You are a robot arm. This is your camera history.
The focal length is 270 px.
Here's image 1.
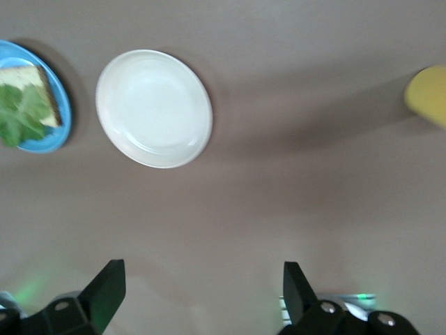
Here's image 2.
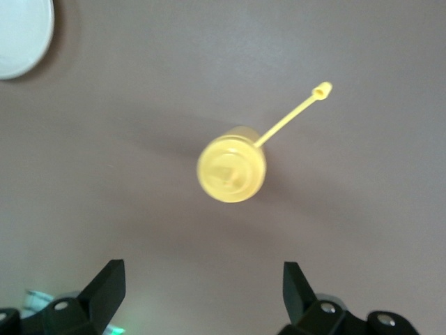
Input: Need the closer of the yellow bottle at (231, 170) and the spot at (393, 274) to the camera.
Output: yellow bottle at (231, 170)
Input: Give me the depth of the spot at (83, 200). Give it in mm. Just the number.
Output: 470
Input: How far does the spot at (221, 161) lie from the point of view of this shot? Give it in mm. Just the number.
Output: 243
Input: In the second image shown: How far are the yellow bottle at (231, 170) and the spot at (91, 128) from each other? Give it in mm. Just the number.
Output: 303
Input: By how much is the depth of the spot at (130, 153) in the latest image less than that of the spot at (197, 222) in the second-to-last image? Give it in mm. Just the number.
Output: 134
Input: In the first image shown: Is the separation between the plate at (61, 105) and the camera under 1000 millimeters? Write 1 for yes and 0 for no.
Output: 1
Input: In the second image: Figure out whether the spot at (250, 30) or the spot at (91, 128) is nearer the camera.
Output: spot at (250, 30)
